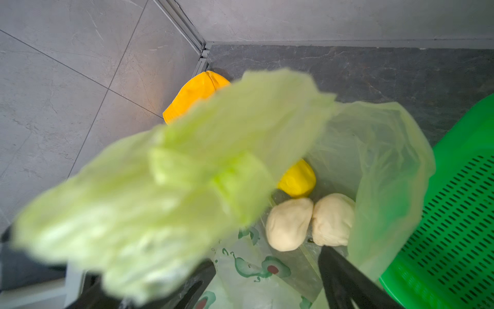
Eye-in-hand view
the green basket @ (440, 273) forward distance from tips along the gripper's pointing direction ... 8.2 cm.
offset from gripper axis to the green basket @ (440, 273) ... Right by 27.0 cm and down by 14.8 cm.
